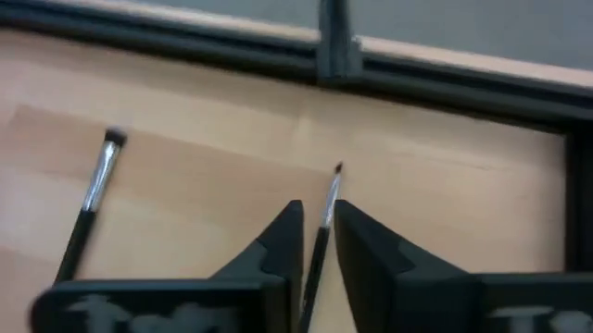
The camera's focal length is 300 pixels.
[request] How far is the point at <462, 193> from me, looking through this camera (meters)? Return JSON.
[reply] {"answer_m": 0.16}
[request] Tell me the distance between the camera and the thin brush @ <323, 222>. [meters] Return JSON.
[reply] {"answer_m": 0.16}
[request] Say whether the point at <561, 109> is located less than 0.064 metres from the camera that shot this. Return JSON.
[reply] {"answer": false}
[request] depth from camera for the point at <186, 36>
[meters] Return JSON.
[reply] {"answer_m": 0.19}
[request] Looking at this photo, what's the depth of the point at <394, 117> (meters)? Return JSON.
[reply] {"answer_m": 0.18}
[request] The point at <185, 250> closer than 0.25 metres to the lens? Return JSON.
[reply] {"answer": true}
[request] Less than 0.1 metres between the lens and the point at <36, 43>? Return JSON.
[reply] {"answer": false}
